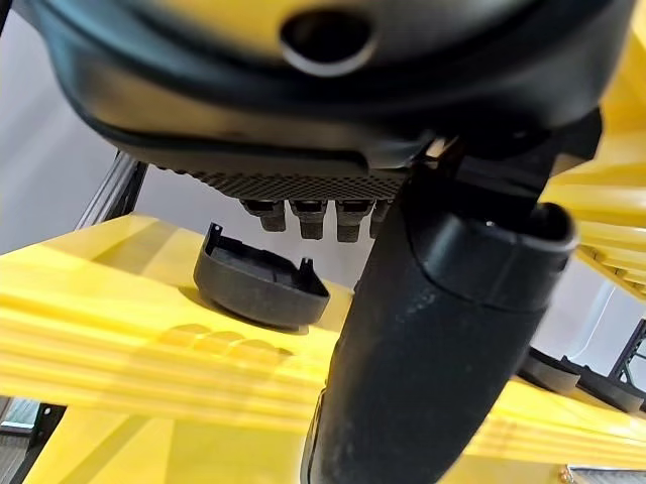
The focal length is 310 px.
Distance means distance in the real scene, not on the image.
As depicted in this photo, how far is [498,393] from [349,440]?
0.039 metres

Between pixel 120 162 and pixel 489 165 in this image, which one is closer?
pixel 489 165

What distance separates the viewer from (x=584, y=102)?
0.054 m

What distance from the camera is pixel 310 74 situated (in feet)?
0.162

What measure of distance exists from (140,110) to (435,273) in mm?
63

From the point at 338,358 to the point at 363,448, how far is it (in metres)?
0.023

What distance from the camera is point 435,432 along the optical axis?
72 mm

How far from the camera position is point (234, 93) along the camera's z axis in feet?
0.165

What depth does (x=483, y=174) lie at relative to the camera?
6.1 cm

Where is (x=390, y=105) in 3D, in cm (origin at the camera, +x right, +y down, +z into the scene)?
(0.9, -2.5, 5.2)

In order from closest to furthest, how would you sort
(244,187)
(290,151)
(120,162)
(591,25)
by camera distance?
(591,25), (290,151), (244,187), (120,162)

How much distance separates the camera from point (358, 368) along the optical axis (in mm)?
79

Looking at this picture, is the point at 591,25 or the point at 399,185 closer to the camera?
the point at 591,25

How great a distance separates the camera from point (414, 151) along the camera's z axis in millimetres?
63

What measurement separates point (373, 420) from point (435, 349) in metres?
0.025

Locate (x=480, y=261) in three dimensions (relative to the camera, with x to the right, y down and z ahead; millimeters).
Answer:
(29, 1, 61)

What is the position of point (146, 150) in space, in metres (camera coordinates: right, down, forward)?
(-0.038, -0.021, 0.061)

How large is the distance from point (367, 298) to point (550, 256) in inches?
1.59

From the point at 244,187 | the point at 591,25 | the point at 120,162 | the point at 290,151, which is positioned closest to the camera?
the point at 591,25

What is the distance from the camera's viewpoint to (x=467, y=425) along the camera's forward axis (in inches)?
2.82

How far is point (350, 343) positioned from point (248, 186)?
0.053m

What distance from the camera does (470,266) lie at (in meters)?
0.062
